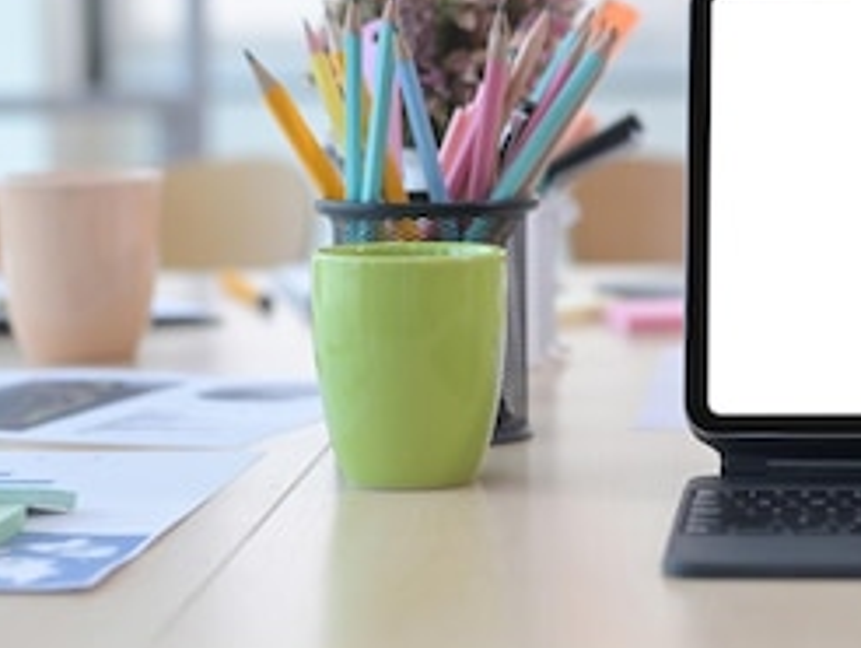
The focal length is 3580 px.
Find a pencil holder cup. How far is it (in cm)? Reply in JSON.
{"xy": [477, 232], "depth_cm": 137.9}
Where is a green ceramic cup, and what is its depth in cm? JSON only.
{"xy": [411, 359], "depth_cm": 127.8}
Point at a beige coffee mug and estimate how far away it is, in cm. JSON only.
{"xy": [68, 257], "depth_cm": 163.3}
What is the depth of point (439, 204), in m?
1.369
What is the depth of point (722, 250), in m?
1.277
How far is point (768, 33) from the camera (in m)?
1.300
